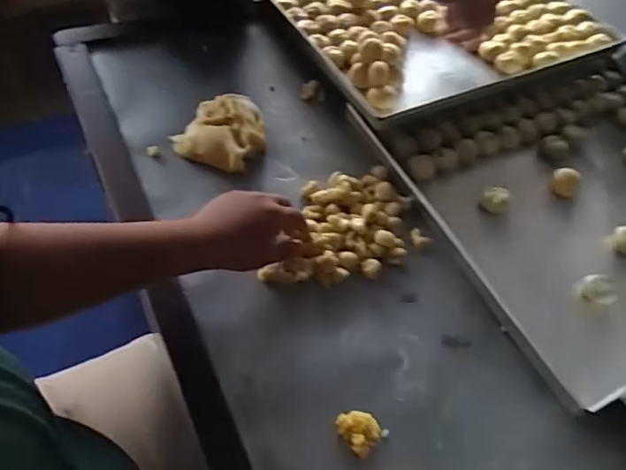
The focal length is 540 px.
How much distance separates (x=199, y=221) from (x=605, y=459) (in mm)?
484

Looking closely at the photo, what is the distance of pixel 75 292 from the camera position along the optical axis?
0.531m

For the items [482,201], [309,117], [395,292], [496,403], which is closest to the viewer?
[496,403]

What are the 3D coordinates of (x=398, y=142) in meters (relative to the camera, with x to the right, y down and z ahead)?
(0.120, -0.130, 0.759)

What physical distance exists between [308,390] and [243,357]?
0.248 ft

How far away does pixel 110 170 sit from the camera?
725 mm

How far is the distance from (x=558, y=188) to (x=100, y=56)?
69.1 cm

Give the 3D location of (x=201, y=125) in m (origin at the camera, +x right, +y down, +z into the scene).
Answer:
(-0.152, -0.148, 0.731)

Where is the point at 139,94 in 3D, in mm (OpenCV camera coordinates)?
(-248, -200, 769)

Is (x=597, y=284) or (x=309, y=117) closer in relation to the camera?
(x=597, y=284)

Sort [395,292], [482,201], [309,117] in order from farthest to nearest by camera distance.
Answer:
1. [309,117]
2. [482,201]
3. [395,292]

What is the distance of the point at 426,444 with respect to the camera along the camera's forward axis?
0.545 meters

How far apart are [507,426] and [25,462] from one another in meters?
0.463

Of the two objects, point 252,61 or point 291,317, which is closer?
point 291,317

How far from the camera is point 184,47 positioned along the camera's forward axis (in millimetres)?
828

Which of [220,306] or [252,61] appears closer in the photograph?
[220,306]

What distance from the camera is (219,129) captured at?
723 millimetres

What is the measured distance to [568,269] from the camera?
707 mm

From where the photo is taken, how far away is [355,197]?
0.703m

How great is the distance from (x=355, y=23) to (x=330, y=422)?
0.627 m

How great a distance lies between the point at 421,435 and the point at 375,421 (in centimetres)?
5.0

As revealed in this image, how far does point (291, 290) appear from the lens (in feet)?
2.039

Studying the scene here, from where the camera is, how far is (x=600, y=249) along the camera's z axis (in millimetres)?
723
